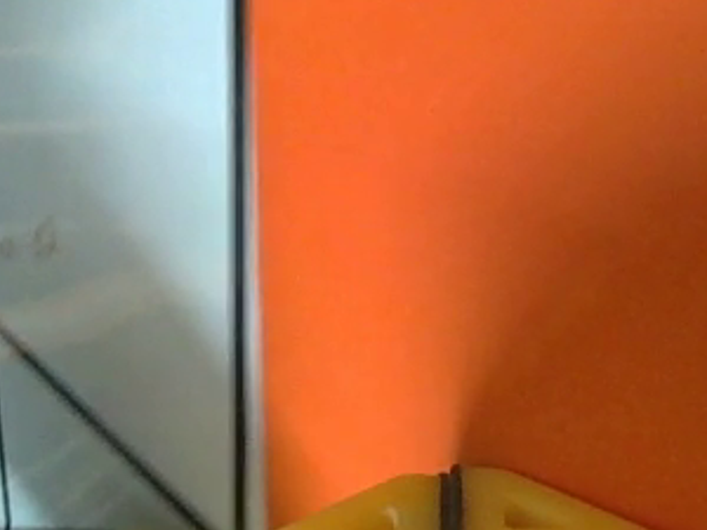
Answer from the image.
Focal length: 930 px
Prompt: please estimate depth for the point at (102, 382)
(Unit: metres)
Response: 0.169 metres.

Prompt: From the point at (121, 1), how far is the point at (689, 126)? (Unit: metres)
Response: 0.092 metres.

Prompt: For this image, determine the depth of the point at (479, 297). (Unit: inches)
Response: 3.5 inches.

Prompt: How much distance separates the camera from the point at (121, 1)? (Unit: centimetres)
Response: 13.3 centimetres.

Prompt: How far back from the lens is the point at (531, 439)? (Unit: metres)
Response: 0.089 metres.

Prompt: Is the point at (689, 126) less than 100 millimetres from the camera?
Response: Yes.

